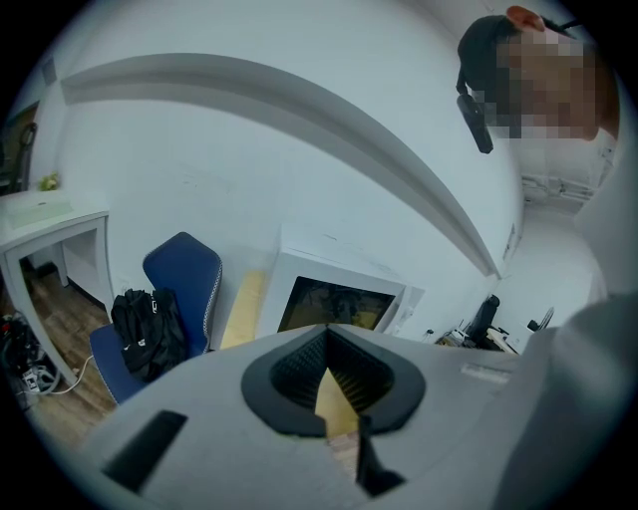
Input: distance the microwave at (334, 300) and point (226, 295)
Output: Roughly 613 millimetres.
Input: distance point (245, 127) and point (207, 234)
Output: Roughly 478 millimetres.
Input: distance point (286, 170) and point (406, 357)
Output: Roughly 673 millimetres.
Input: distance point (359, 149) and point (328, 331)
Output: Roughly 774 millimetres.
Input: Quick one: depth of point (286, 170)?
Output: Roughly 572 millimetres.
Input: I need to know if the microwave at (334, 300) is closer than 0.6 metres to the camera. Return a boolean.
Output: True
